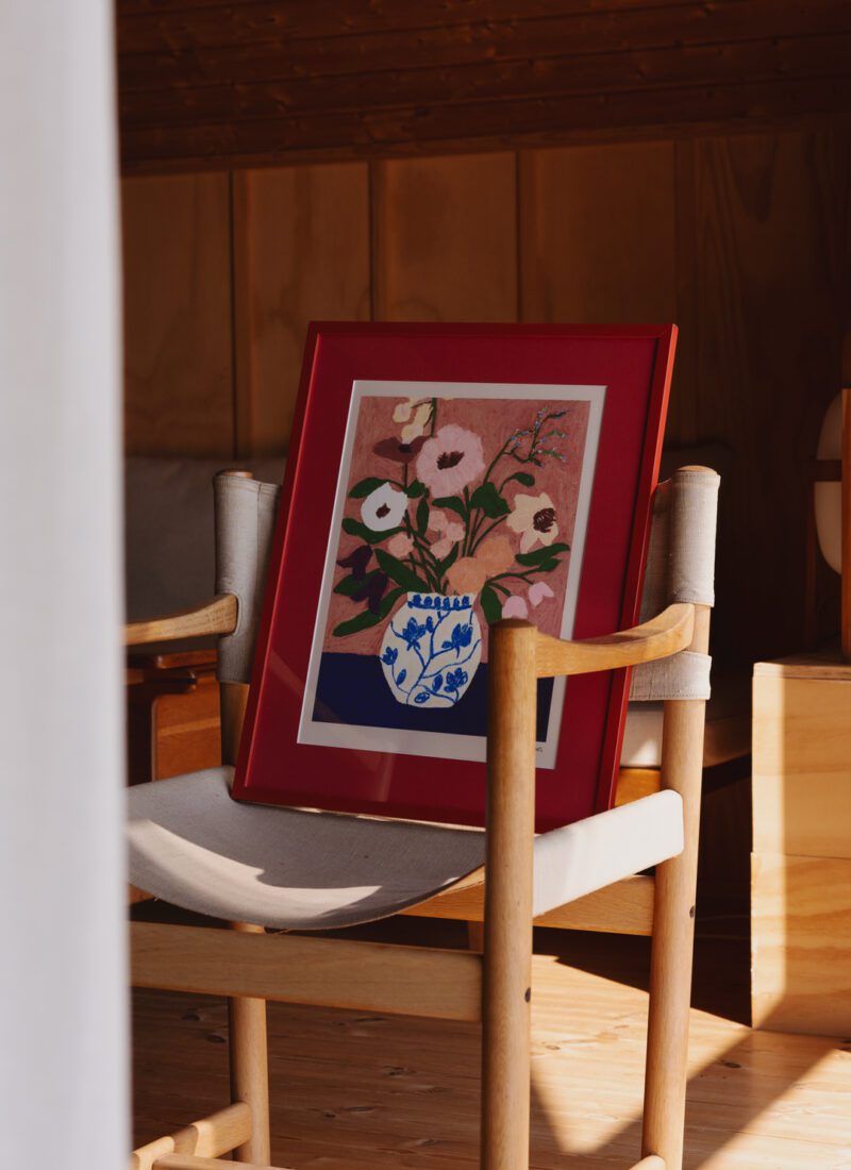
Q1. Give me the longest visible dimension of the floral painting. Answer in m.
A1. ~0.42m

Q2. Not the length, the width: how wide is the red picture frame? Answer in m.
A2. ~0.40m

Q3. Before I go further, how long is the red picture frame? Answer in m.
A3. ~0.57m

Q4. Length of the beige fabric seat? Answer in m.
A4. ~0.54m

Q5. Tell me the width of the floral painting in the real world. Answer in m.
A5. ~0.27m

Q6. How wide is the framed art print from the gripper's point of view? Answer in m.
A6. ~0.40m

